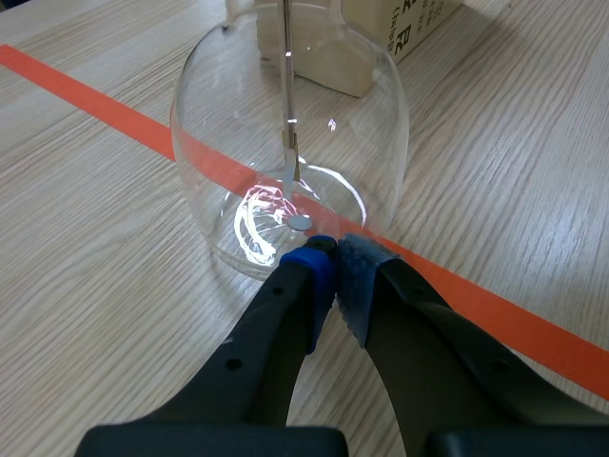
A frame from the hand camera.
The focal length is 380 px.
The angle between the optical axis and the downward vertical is 37°.
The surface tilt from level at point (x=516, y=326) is 1°.
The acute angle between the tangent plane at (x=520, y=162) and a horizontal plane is 0°.
